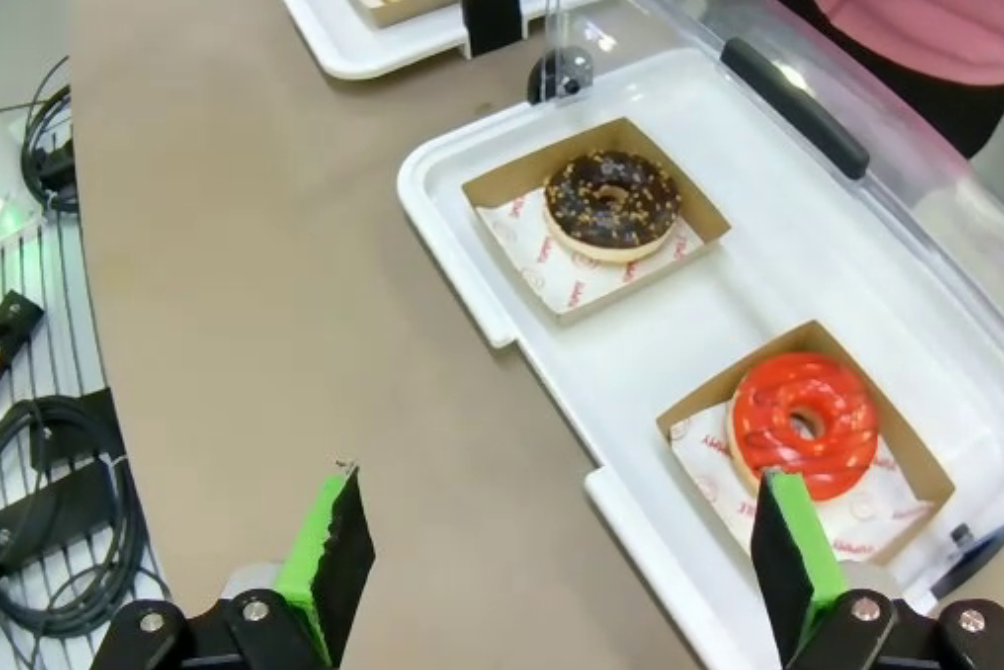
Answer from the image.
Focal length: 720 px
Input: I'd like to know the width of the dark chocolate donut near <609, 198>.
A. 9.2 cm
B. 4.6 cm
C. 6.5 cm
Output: A. 9.2 cm
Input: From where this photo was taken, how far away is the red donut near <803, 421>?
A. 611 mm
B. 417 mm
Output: B. 417 mm
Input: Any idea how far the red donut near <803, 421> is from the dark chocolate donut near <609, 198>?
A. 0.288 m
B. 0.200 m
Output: B. 0.200 m
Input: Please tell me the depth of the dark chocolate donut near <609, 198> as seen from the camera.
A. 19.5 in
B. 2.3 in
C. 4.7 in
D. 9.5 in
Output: A. 19.5 in
